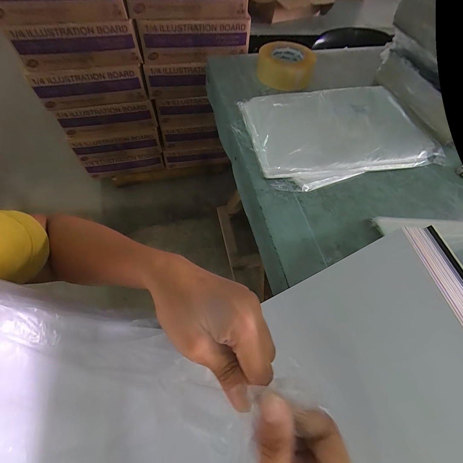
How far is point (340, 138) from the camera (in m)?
0.48
